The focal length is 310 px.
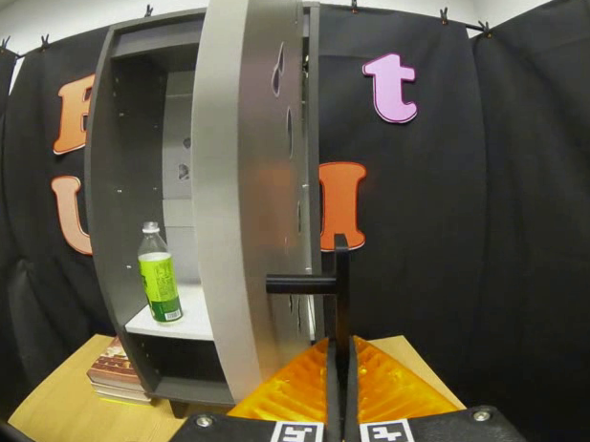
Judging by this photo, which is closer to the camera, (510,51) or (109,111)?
(109,111)

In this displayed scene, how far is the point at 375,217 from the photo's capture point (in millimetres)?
369

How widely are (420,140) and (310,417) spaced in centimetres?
36.9

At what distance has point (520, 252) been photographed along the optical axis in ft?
1.046

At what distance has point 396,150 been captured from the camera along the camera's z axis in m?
0.355

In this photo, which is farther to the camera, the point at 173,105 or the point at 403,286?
the point at 403,286

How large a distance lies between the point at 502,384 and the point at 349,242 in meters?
0.362

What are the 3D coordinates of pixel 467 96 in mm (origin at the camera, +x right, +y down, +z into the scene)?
(235, -195, 341)

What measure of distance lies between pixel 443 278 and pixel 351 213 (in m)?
0.170

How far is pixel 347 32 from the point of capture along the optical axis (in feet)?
1.060

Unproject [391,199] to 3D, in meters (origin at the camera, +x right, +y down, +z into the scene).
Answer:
(0.120, -0.029, 0.365)

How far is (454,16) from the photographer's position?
1.529ft

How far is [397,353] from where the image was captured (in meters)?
0.341

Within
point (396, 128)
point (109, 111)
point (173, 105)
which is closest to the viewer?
point (109, 111)

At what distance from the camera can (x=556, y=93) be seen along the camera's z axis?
22.6 cm

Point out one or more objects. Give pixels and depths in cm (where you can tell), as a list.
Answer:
- books (117,371): 22.3 cm
- black door handle (339,280)
- bottle (159,274): 18.8 cm

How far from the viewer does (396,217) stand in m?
0.369

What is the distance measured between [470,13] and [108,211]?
0.806 meters
